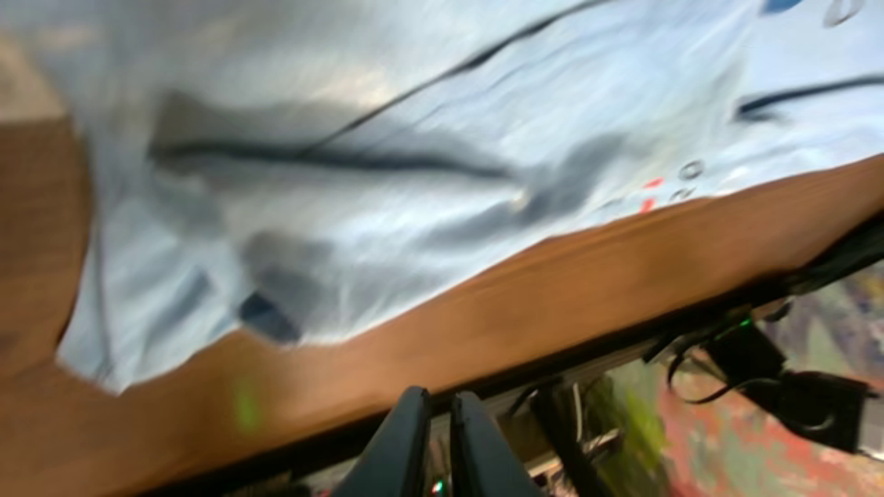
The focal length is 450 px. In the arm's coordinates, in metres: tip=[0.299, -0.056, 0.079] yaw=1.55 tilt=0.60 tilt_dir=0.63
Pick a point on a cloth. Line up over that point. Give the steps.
Cloth: at (348, 145)
Where the gripper would land: (343, 167)
Gap right in the picture: about 0.004 m
Gap up in the picture: about 0.000 m
Picture right, in the arm's axes = (cos(yaw), sin(yaw)) = (cos(1.55), sin(1.55)) = (0.021, 1.000)
Picture up, in the arm's axes = (-sin(yaw), cos(yaw)) = (-1.000, 0.021)
Move = gap right * picture right + gap up * picture up = 0.004 * (0.021, 1.000) + 0.000 * (-1.000, 0.021) = (0.000, 0.004) m
Target = tip + move = (0.299, -0.056) + (0.000, 0.004) = (0.299, -0.052) m
Length of the move = sqrt(0.000^2 + 0.004^2) = 0.004 m
Lined up before the move (within 0.02 m)? 0.004 < 0.02, so yes
